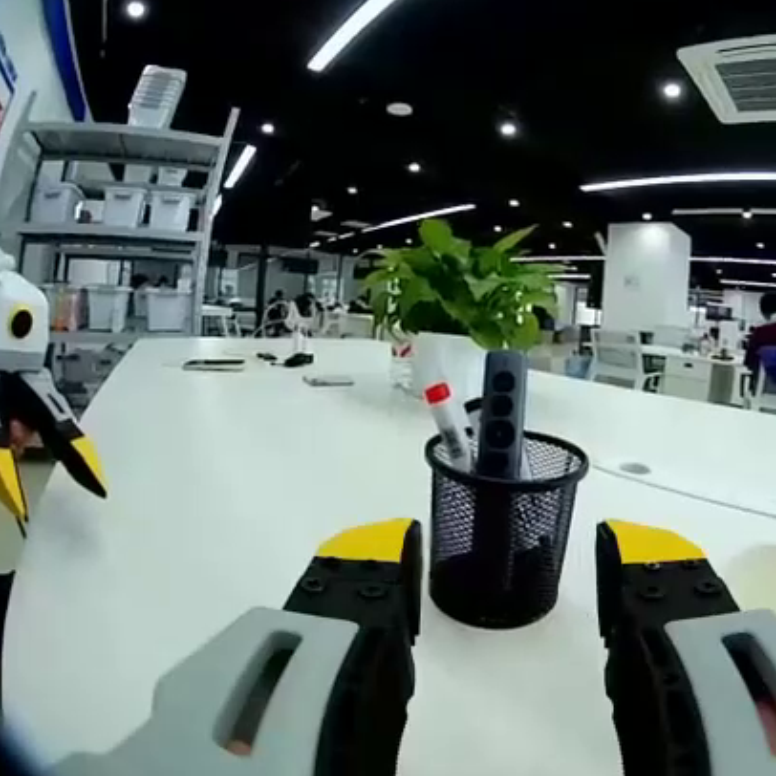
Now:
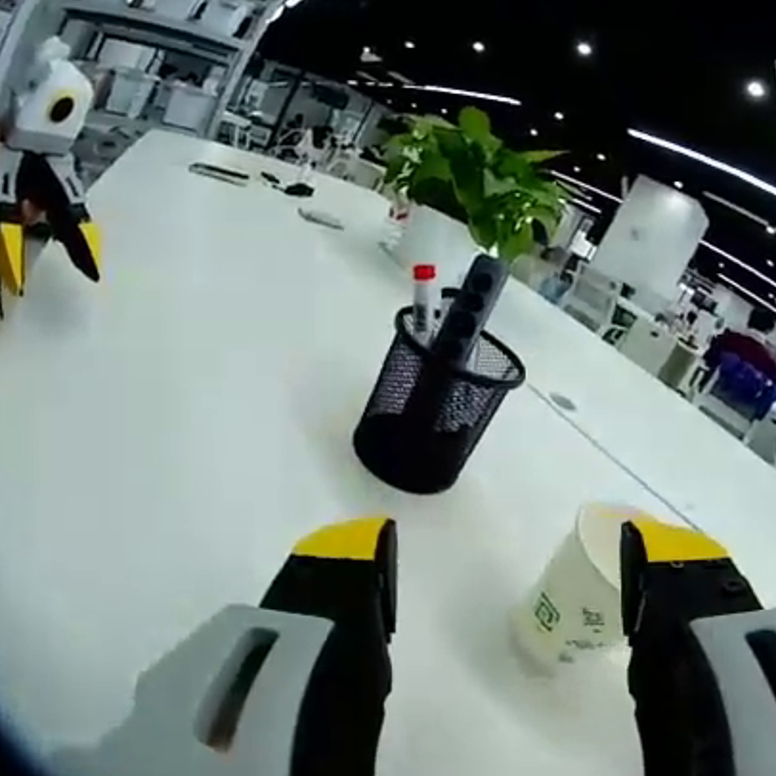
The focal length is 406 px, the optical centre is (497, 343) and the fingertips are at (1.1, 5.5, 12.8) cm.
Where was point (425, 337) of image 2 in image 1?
[465, 461]
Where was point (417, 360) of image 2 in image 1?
[466, 489]
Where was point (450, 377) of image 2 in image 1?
[508, 493]
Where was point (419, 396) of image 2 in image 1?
[483, 525]
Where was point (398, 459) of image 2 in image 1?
[484, 598]
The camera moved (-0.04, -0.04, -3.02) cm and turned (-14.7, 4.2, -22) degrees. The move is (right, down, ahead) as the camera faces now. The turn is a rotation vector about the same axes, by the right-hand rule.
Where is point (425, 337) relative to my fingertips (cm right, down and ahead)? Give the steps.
Match in image 1: (465, 461)
Lens distortion: small
With the camera's turn undone = (465, 461) rotated by (14.7, -4.2, 22) degrees = (416, 331)
Shift in x = 416 − 425 = -9 px, too small to triangulate
Depth ≈ 26.6 cm
Right of the camera = (x − centre x) × depth / focal length = (425 − 497) × 26.6 / 406 = -4.7 cm
Down from the camera = (y − centre y) × depth / focal length = (337 − 343) × 26.6 / 406 = -0.4 cm
Offset = (right, down, depth) − fingertips = (-4.7, -0.4, 26.6) − (1.1, 5.5, 12.8) = (-5.8, -5.9, 13.8) cm
Between the fingers? no
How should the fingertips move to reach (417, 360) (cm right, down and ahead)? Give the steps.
Match in image 1: (466, 489)
Lens distortion: too large to triangulate
Depth ≈ 22.5 cm
Right of the camera = (x − centre x) × depth / focal length = (417 − 497) × 22.5 / 406 = -4.4 cm
Down from the camera = (y − centre y) × depth / focal length = (360 − 343) × 22.5 / 406 = 0.9 cm
Offset = (right, down, depth) − fingertips = (-4.4, 0.9, 22.5) − (1.1, 5.5, 12.8) = (-5.5, -4.6, 9.7) cm
Between the fingers? no
